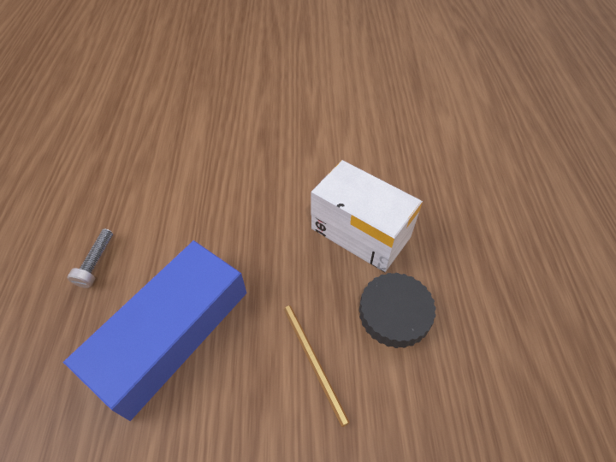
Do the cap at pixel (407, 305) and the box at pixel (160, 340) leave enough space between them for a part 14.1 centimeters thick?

Nope

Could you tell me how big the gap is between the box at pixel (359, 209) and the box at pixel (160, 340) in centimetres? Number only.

6.6

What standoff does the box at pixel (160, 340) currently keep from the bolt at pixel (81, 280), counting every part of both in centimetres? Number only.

4.2

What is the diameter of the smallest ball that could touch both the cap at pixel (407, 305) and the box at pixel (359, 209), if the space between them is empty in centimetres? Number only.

0.6

